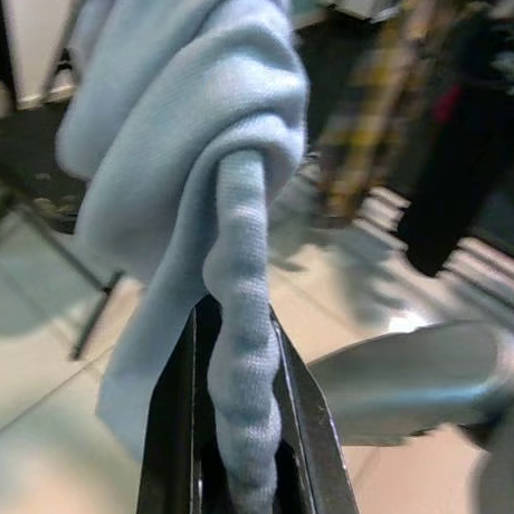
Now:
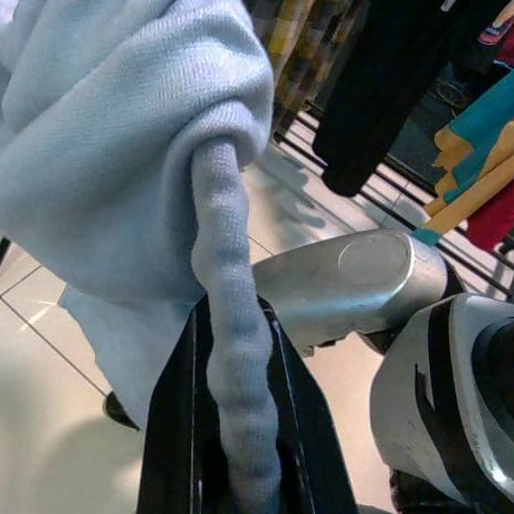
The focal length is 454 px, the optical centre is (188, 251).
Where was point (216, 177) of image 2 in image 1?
moved
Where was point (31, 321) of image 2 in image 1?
hidden
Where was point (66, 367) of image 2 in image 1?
hidden
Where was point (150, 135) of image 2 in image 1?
moved
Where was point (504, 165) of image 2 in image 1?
out of view
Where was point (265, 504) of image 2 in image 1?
on the gripper
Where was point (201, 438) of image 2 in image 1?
on the gripper
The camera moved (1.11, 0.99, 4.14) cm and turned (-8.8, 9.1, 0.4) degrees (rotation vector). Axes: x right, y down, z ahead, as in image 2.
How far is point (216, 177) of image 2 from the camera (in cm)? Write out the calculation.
Same point in image 1: it moved, so can't triangulate
Depth by eye: about 7.4 cm
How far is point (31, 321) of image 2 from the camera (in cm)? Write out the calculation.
Same point in image 1: hidden, so can't triangulate
Depth by eye: about 90.4 cm
